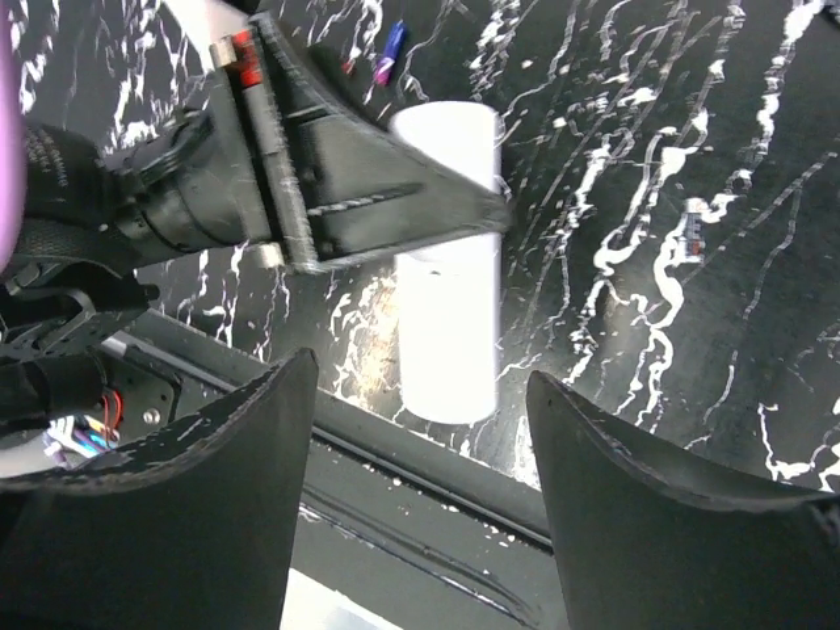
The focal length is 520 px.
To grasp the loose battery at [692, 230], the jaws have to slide right.
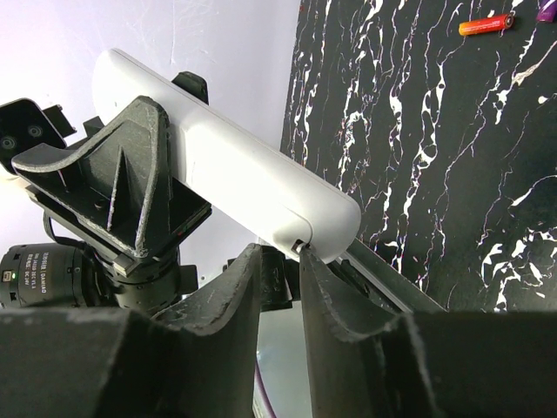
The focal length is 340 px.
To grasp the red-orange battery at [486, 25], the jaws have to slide right.
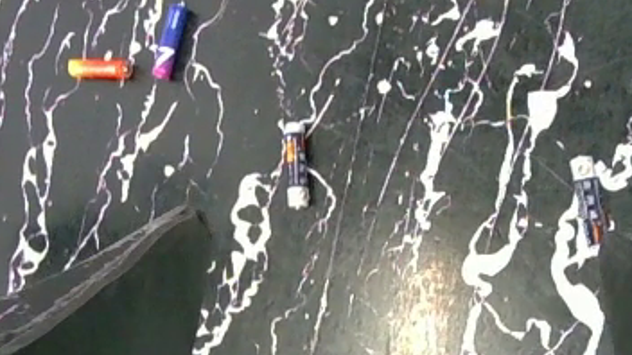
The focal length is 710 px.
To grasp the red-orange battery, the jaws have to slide left.
